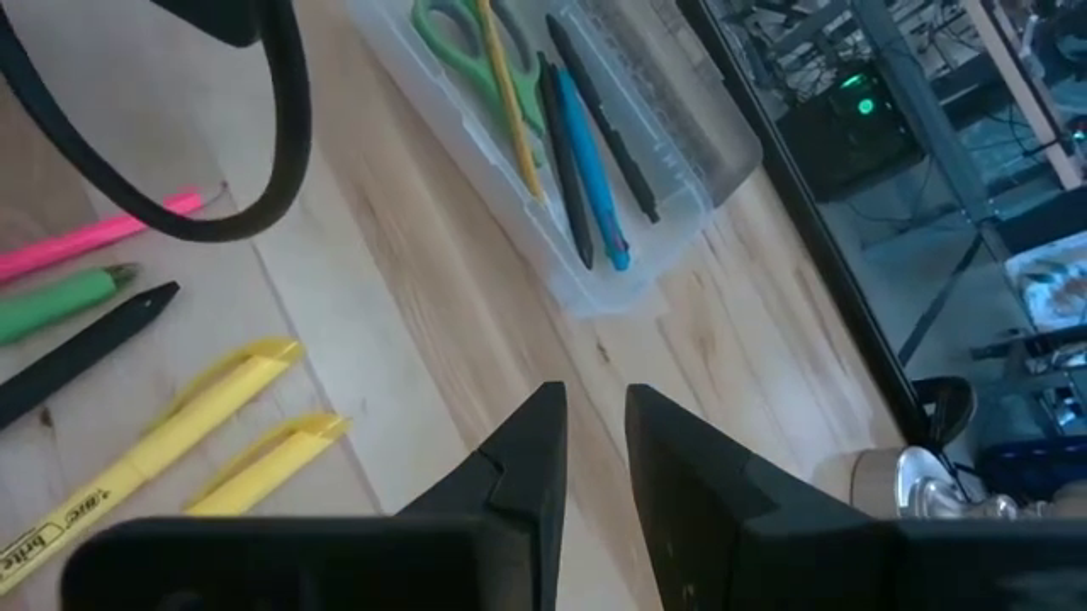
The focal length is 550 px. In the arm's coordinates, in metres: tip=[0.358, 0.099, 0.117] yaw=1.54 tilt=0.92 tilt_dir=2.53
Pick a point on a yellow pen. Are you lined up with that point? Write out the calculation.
Yellow pen: pixel (292, 443)
Spot straight below the gripper: (365, 462)
Gap right in the picture: about -0.029 m
Gap up in the picture: about 0.003 m
Picture right, in the arm's axes = (cos(yaw), sin(yaw)) = (cos(1.54), sin(1.54)) = (0.031, 1.000)
Picture up, in the arm's axes = (-sin(yaw), cos(yaw)) = (-1.000, 0.031)
Move = gap right * picture right + gap up * picture up = -0.029 * (0.031, 1.000) + 0.003 * (-1.000, 0.031) = (-0.004, -0.029) m
Target = tip + move = (0.358, 0.099) + (-0.004, -0.029) = (0.354, 0.070) m
Distance to move = sqrt((-0.004)^2 + (-0.029)^2) = 0.029 m
Lined up (within 0.02 m)? 0.029 >= 0.02, so no
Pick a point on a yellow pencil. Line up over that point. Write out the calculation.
Yellow pencil: pixel (496, 51)
Spot straight below the gripper: (365, 462)
Gap right in the picture: about 0.042 m
Gap up in the picture: about 0.223 m
Picture right, in the arm's axes = (cos(yaw), sin(yaw)) = (cos(1.54), sin(1.54)) = (0.031, 1.000)
Picture up, in the arm's axes = (-sin(yaw), cos(yaw)) = (-1.000, 0.031)
Move = gap right * picture right + gap up * picture up = 0.042 * (0.031, 1.000) + 0.223 * (-1.000, 0.031) = (-0.222, 0.049) m
Target = tip + move = (0.358, 0.099) + (-0.222, 0.049) = (0.136, 0.148) m
Distance to move = sqrt((-0.222)^2 + 0.049^2) = 0.227 m
Lined up to begin with (within 0.02 m)? 0.227 >= 0.02, so no
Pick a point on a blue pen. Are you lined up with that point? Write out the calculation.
Blue pen: pixel (586, 153)
Spot straight below the gripper: (365, 462)
Gap right in the picture: about 0.107 m
Gap up in the picture: about 0.184 m
Picture right, in the arm's axes = (cos(yaw), sin(yaw)) = (cos(1.54), sin(1.54)) = (0.031, 1.000)
Picture up, in the arm's axes = (-sin(yaw), cos(yaw)) = (-1.000, 0.031)
Move = gap right * picture right + gap up * picture up = 0.107 * (0.031, 1.000) + 0.184 * (-1.000, 0.031) = (-0.181, 0.113) m
Target = tip + move = (0.358, 0.099) + (-0.181, 0.113) = (0.177, 0.212) m
Distance to move = sqrt((-0.181)^2 + 0.113^2) = 0.213 m
Lined up (within 0.02 m)? 0.213 >= 0.02, so no
